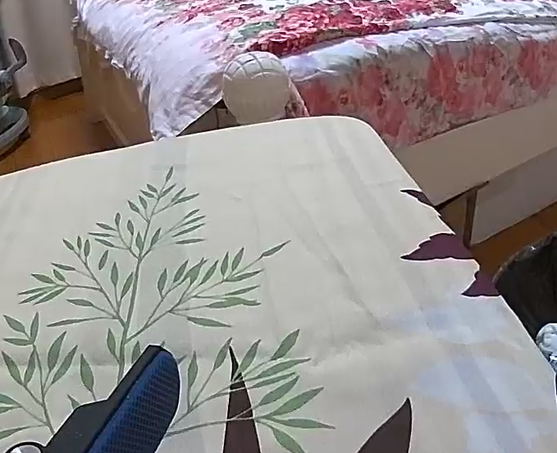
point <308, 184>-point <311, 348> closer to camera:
point <311, 348>
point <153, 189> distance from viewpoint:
38.5 centimetres
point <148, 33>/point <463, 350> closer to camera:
point <463, 350>
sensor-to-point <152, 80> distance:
75.3 centimetres
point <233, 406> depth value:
21.8 centimetres
